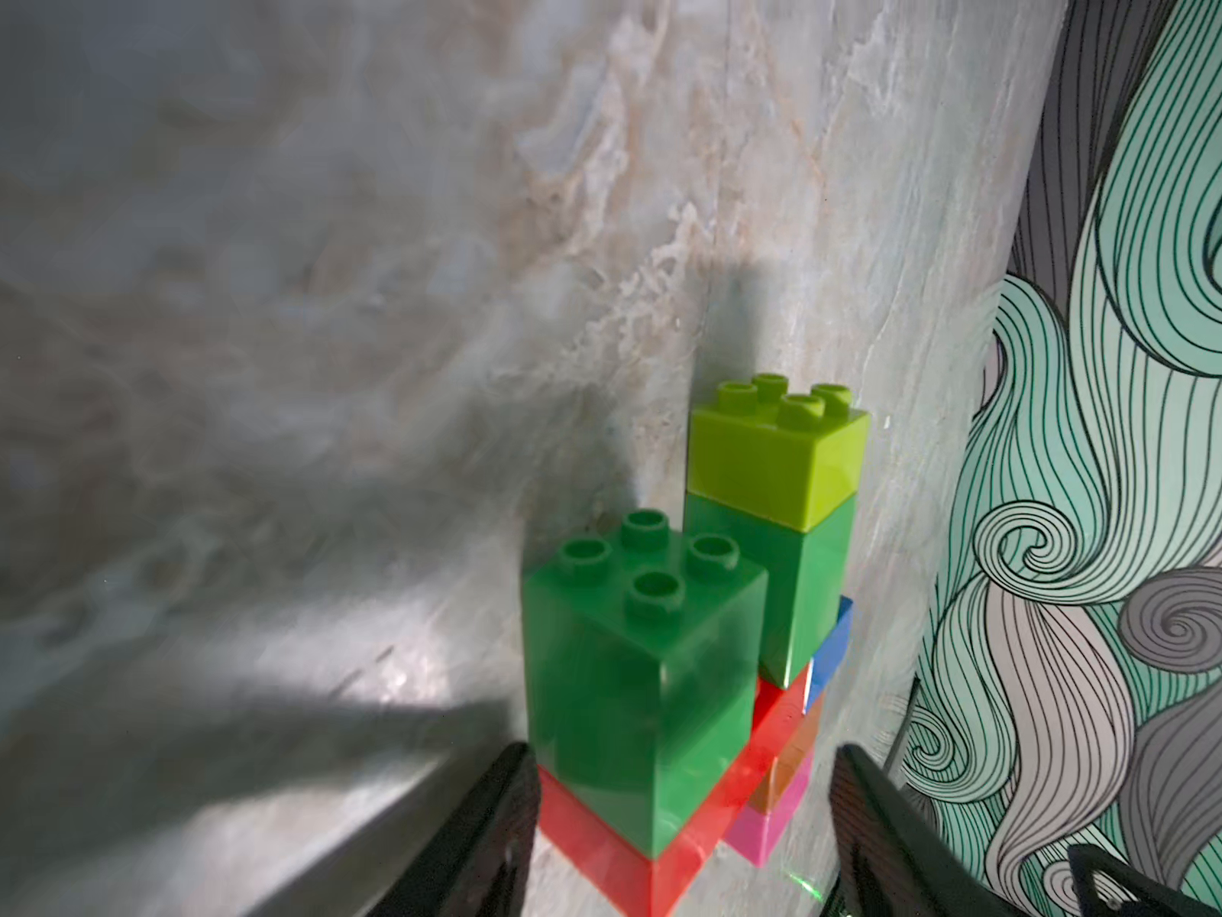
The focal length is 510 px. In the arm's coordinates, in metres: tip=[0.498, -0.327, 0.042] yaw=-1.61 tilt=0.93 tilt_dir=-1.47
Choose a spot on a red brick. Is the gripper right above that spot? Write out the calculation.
Red brick: at (634, 861)
Going straight down, the gripper lands at: (685, 758)
Offset right in the image ≈ -0.014 m
Offset up in the image ≈ -0.011 m
Image right, in the arm's axes = (cos(yaw), sin(yaw)) = (cos(-1.61), sin(-1.61)) = (-0.039, -0.999)
Image up, in the arm's axes = (-sin(yaw), cos(yaw)) = (0.999, -0.039)
Move = offset right × image right + offset up × image up = -0.014 × (-0.039, -0.999) + (-0.011) × (0.999, -0.039) = (-0.010, 0.014) m
New position = tip + move = (0.498, -0.327) + (-0.010, 0.014) = (0.488, -0.313) m
Distance to move = √((-0.010)² + 0.014²) = 0.017 m
Lined up (within 0.02 m)? 0.017 < 0.02, so yes
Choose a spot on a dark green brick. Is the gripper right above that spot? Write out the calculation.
Dark green brick: at (634, 674)
Going straight down, the gripper lands at: (685, 758)
Offset right in the image ≈ -0.011 m
Offset up in the image ≈ 0.026 m
Image right, in the arm's axes = (cos(yaw), sin(yaw)) = (cos(-1.61), sin(-1.61)) = (-0.039, -0.999)
Image up, in the arm's axes = (-sin(yaw), cos(yaw)) = (0.999, -0.039)
Move = offset right × image right + offset up × image up = -0.011 × (-0.039, -0.999) + 0.026 × (0.999, -0.039) = (0.026, 0.010) m
New position = tip + move = (0.498, -0.327) + (0.026, 0.010) = (0.524, -0.317) m
Distance to move = √(0.026² + 0.010²) = 0.028 m
Lined up (within 0.02 m)? 0.028 ≥ 0.02, so no
